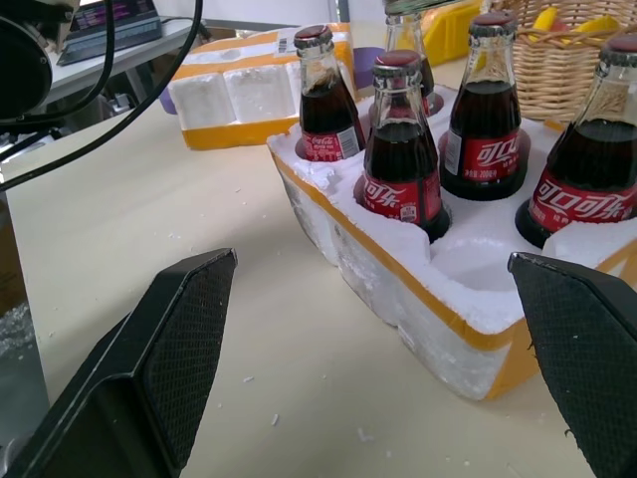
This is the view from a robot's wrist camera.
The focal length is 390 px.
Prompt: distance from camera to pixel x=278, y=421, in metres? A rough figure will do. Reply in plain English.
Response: It's about 0.26 m away.

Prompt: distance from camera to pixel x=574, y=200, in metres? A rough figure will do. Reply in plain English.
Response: It's about 0.22 m away.

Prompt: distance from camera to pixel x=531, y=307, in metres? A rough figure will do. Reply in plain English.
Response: It's about 0.09 m away.

